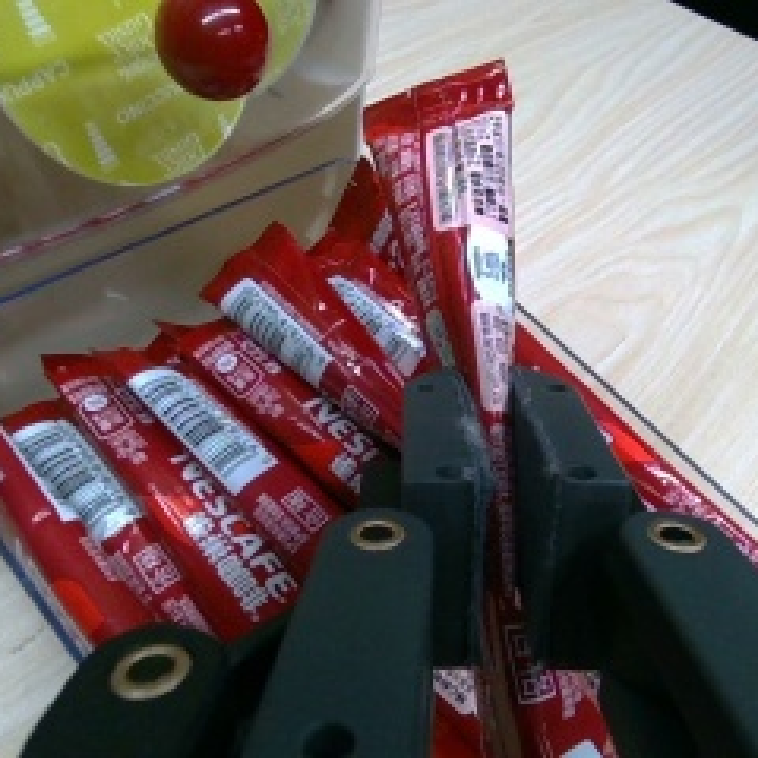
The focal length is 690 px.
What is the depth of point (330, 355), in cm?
14.8
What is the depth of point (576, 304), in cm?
28.8
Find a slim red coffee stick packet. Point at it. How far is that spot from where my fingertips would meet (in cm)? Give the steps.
Where the fingertips would meet: pixel (481, 424), depth ≈ 11.4 cm
Slim red coffee stick packet: pixel (77, 478), depth ≈ 14.2 cm
Forward = object depth - fingertip depth = 14.2 - 11.4 = 2.8 cm
Right of the fingertips ≈ -8.2 cm
Down from the fingertips ≈ 1.3 cm
Distance = sqrt(forward^2 + right^2 + down^2) = sqrt(2.8^2 + (-8.2)^2 + 1.3^2) = 8.8 cm
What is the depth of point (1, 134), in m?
0.111
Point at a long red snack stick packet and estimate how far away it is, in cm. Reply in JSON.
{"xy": [244, 582], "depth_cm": 13.2}
